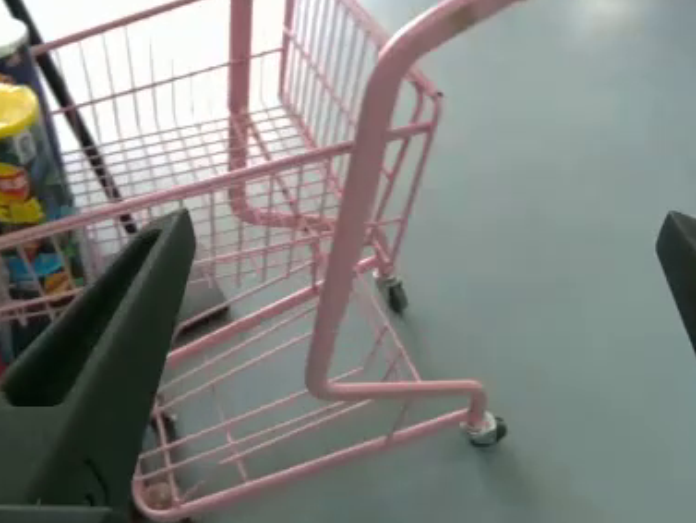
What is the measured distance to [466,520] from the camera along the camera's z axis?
3.439ft

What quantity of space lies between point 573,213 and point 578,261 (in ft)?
0.501

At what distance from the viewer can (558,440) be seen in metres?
1.128

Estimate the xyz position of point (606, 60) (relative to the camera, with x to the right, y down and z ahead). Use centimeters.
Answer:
(82.2, -64.0, 188.9)

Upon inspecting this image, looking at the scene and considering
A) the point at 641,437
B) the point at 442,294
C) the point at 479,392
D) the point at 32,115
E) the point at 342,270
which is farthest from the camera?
the point at 442,294

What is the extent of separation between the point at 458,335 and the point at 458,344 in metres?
0.024

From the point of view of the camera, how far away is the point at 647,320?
1283 mm

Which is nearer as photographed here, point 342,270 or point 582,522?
point 342,270

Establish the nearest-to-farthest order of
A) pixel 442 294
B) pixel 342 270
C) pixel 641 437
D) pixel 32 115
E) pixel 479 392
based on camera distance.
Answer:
pixel 32 115, pixel 342 270, pixel 479 392, pixel 641 437, pixel 442 294

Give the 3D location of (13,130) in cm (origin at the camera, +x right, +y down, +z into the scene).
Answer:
(-25.0, -9.8, 46.3)

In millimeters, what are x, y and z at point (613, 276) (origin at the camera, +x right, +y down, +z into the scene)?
(602, 35, 1353)

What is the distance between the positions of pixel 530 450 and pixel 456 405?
0.156 metres

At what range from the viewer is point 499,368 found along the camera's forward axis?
1.223 metres

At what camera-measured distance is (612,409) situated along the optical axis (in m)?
1.160

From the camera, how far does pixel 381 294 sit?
4.375 ft

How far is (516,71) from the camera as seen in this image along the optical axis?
6.071 feet

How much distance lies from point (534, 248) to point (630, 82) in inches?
30.61

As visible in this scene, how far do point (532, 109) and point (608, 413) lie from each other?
925 millimetres

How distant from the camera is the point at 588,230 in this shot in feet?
4.726

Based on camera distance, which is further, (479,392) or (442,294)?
(442,294)

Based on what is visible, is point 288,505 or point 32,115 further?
point 288,505

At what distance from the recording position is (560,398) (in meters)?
1.179

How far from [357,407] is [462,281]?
38.7 centimetres
